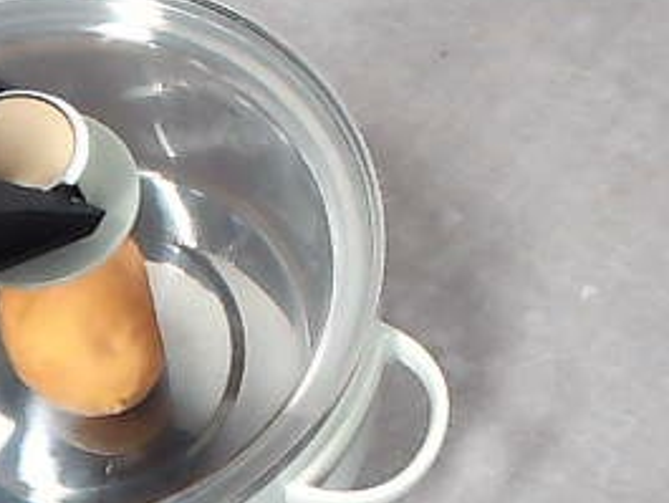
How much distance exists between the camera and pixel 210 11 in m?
0.440

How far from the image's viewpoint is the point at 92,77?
459 millimetres

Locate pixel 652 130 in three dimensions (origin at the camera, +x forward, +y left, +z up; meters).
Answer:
(0.598, -0.161, 0.060)

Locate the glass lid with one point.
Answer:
(246,160)

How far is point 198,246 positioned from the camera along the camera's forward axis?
0.500 m

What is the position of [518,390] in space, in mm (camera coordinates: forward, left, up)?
(524, -85, -64)

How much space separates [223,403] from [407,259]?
0.132 metres

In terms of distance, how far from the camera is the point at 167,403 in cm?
47.2

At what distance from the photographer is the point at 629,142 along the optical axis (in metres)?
0.594

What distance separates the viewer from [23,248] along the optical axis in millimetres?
354

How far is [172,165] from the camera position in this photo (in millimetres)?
482

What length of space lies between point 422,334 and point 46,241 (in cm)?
22.7

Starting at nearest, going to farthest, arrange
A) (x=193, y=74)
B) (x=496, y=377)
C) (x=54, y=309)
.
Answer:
(x=54, y=309) → (x=193, y=74) → (x=496, y=377)

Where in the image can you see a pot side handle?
[392,425]

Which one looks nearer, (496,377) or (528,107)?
(496,377)

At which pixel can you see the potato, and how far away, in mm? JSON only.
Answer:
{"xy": [87, 345], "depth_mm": 422}

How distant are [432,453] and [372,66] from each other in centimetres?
28.8

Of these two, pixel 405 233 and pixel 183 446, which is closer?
pixel 183 446

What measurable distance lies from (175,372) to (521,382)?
0.161m

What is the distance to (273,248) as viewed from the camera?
47.5 cm
